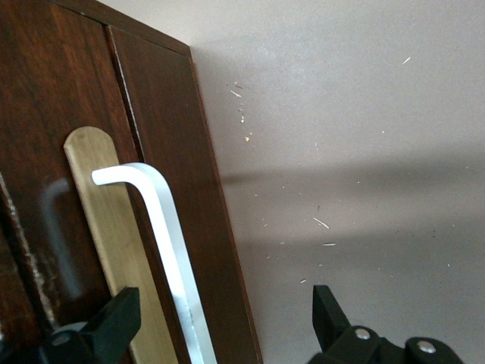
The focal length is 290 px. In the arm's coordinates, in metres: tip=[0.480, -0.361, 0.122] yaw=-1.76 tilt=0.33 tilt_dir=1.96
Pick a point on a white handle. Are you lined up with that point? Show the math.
White handle: at (170, 258)
Going straight down, the gripper lands at: (271, 215)
Gap right in the picture ≈ -0.016 m
Gap up in the picture ≈ 0.037 m, ignoring height (the point only appears below the landing spot because of the viewpoint)
Picture right, in the arm's axes = (cos(yaw), sin(yaw)) = (cos(-1.76), sin(-1.76)) = (-0.188, -0.982)
Picture up, in the arm's axes = (-sin(yaw), cos(yaw)) = (0.982, -0.188)
Move = gap right × picture right + gap up × picture up = -0.016 × (-0.188, -0.982) + 0.037 × (0.982, -0.188) = (0.039, 0.009) m
New position = tip + move = (0.480, -0.361) + (0.039, 0.009) = (0.519, -0.352) m
Length of the move = √(0.039² + 0.009²) = 0.040 m
Lined up (within 0.02 m)? 0.040 ≥ 0.02, so no
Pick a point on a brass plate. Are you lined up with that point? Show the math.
Brass plate: at (106, 228)
Going straight down, the gripper lands at: (271, 215)
Gap right in the picture ≈ -0.048 m
Gap up in the picture ≈ 0.049 m, ignoring height (the point only appears below the landing spot because of the viewpoint)
Picture right, in the arm's axes = (cos(yaw), sin(yaw)) = (cos(-1.76), sin(-1.76)) = (-0.188, -0.982)
Picture up, in the arm's axes = (-sin(yaw), cos(yaw)) = (0.982, -0.188)
Move = gap right × picture right + gap up × picture up = -0.048 × (-0.188, -0.982) + 0.049 × (0.982, -0.188) = (0.057, 0.038) m
New position = tip + move = (0.480, -0.361) + (0.057, 0.038) = (0.537, -0.323) m
Length of the move = √(0.057² + 0.038²) = 0.069 m
Lined up (within 0.02 m)? 0.069 ≥ 0.02, so no
